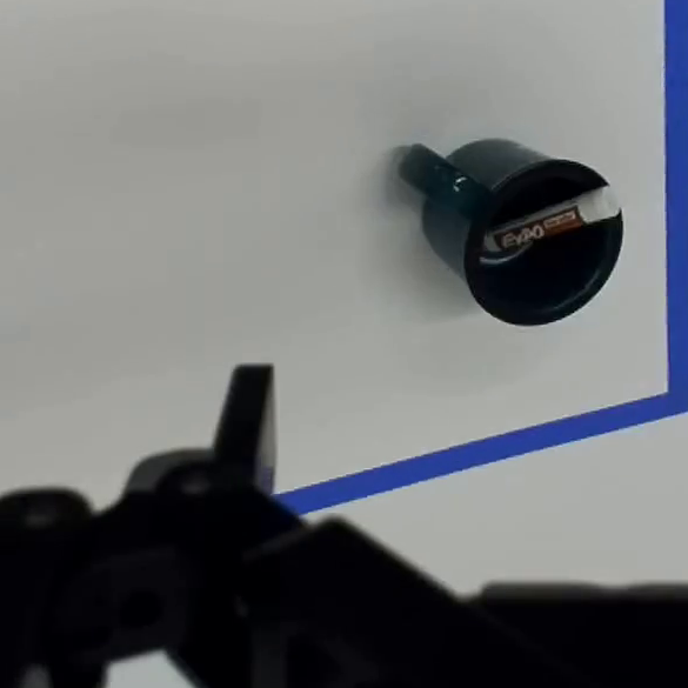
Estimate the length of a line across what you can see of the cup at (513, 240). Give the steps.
True size ≈ 12.1 cm
Opposite edges: (505, 140), (520, 325)
Size in the image = √((520 − 505)² + (325 − 140)²) = 186 px
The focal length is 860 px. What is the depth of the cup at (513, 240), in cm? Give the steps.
Depth = focal length × true size ÷ size in the image = 860 × 12.1 ÷ 186 = 55.9 cm
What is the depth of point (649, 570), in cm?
77.3
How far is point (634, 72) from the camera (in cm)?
58.7
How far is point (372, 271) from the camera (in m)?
0.599
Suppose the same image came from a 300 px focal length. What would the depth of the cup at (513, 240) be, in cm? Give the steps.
Depth = focal length × true size ÷ size in the image = 300 × 12.1 ÷ 186 = 19.5 cm
